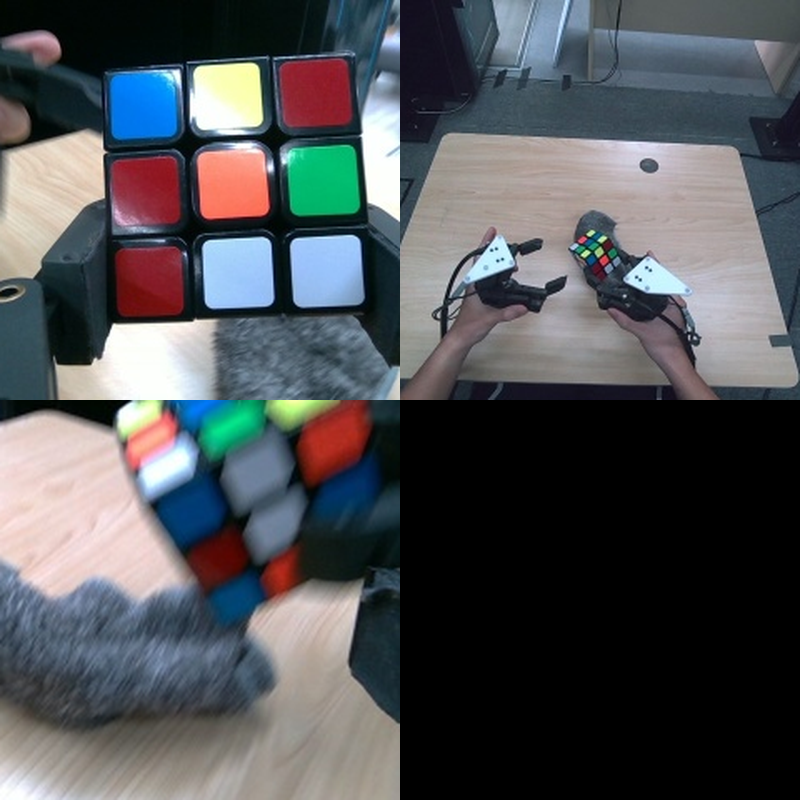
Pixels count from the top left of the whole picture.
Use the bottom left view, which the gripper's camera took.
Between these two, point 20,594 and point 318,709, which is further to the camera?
point 318,709

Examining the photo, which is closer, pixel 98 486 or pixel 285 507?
pixel 285 507

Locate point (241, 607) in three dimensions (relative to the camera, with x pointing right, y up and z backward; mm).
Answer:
(11, -2, -140)

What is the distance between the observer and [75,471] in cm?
48.6

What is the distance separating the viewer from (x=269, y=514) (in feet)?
0.419

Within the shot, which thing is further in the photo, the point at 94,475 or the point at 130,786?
the point at 94,475

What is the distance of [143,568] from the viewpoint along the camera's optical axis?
36.5cm

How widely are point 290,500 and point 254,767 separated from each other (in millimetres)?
162

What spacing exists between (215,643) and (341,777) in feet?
0.303

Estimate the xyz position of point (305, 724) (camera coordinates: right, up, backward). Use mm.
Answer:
(57, -69, -276)

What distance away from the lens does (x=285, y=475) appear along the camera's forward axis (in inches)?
4.89

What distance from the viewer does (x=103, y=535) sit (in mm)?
394

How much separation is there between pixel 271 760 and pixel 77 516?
0.270 metres

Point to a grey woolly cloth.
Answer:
[86,645]

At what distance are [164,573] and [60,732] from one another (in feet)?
0.548

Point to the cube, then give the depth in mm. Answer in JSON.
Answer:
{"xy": [254, 462], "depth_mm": 120}

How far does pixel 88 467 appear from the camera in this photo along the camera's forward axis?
502 mm

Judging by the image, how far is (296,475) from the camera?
0.125 m

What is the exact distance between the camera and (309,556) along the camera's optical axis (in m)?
0.131
